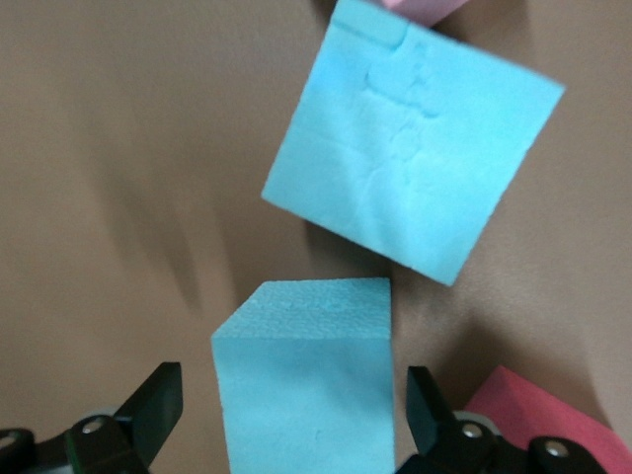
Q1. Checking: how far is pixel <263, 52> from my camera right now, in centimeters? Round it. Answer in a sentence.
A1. Along the camera's viewing axis, pixel <263, 52> is 16cm out.

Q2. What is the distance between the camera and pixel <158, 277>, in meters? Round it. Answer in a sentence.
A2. The distance from the camera to pixel <158, 277> is 0.19m.

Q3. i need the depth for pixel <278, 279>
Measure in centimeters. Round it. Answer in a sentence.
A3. From where the picture was taken, pixel <278, 279> is about 18cm away.

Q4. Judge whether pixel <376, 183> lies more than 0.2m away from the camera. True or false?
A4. False

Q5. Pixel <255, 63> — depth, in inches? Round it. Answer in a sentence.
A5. Looking through the camera, pixel <255, 63> is about 6in away.

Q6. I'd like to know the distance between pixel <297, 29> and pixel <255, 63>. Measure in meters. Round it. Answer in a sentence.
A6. Measured point to point, pixel <297, 29> and pixel <255, 63> are 0.02m apart.

